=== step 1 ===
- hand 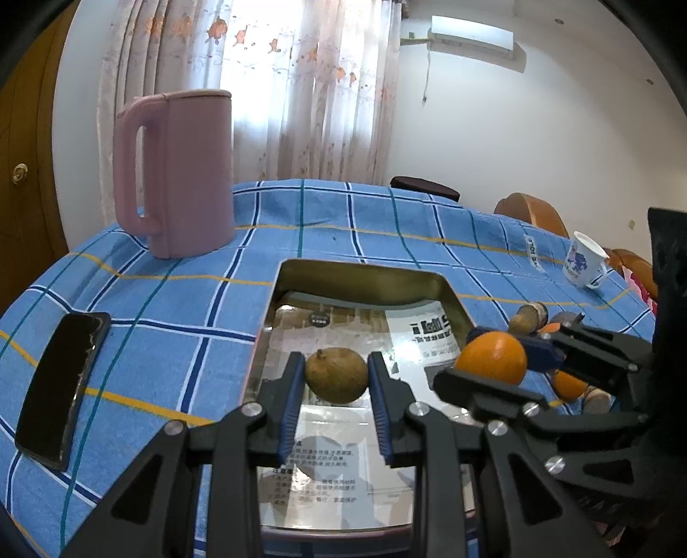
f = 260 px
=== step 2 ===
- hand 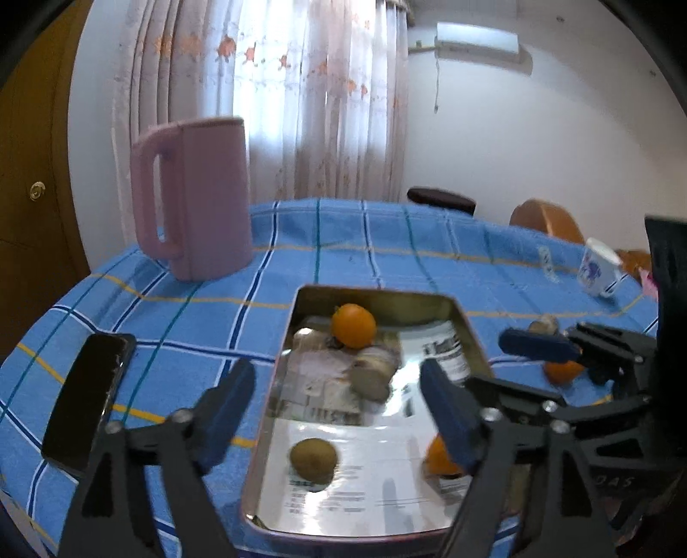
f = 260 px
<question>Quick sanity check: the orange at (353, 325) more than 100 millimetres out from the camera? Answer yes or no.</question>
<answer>yes</answer>
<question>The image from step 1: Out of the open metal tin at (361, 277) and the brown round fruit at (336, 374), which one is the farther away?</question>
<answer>the open metal tin</answer>
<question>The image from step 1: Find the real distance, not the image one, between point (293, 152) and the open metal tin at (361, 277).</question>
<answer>Best guess: 1279 millimetres.</answer>
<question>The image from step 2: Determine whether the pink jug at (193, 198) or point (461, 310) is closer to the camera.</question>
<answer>It's point (461, 310).</answer>
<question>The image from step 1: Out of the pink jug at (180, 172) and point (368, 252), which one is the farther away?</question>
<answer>It's point (368, 252).</answer>
